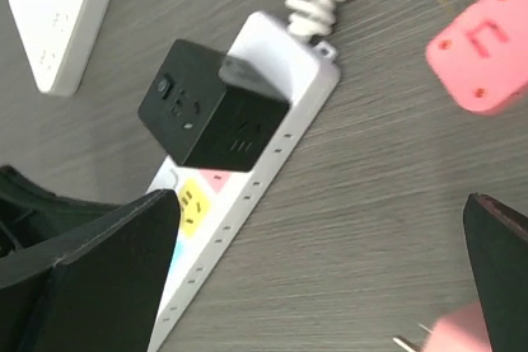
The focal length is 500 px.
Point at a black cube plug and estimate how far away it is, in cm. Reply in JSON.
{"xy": [211, 108], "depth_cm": 27.7}
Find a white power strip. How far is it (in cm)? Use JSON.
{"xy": [59, 5], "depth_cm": 50.1}
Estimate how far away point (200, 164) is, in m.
0.296
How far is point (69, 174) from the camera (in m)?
0.521
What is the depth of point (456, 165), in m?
0.284
